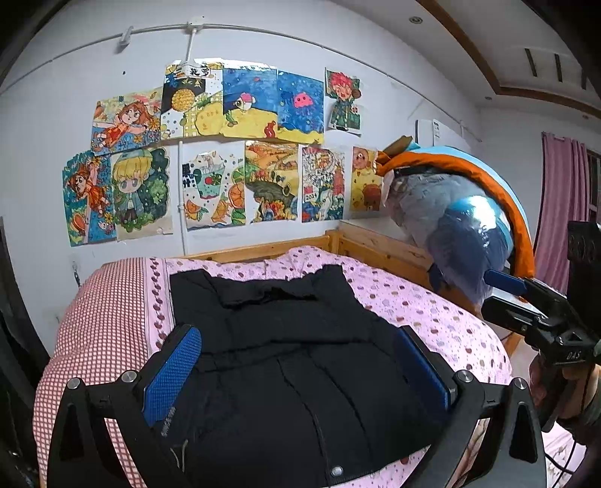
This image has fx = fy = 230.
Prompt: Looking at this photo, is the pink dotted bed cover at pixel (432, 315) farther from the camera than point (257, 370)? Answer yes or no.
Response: Yes

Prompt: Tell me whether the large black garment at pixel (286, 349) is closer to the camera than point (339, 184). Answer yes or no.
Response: Yes

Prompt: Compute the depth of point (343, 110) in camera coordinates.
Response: 99.7 centimetres

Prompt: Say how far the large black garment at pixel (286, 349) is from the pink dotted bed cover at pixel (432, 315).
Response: 37.7 centimetres

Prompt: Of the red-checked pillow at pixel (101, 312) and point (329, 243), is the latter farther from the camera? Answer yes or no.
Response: Yes

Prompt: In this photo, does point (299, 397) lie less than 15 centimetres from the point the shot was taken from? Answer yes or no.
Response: No

